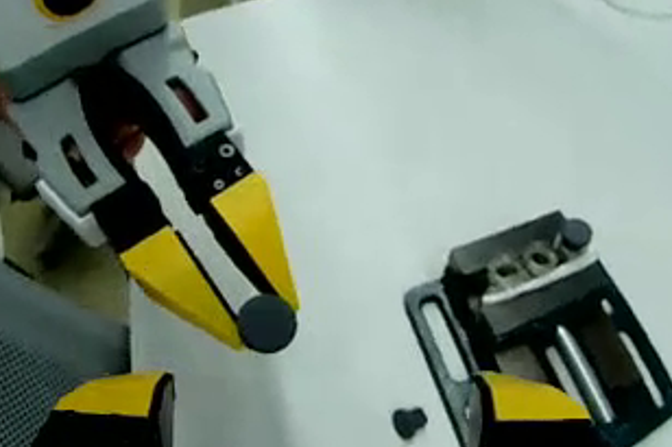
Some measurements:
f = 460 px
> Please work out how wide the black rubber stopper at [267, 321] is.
0.017 m
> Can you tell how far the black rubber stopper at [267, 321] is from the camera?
0.133 m
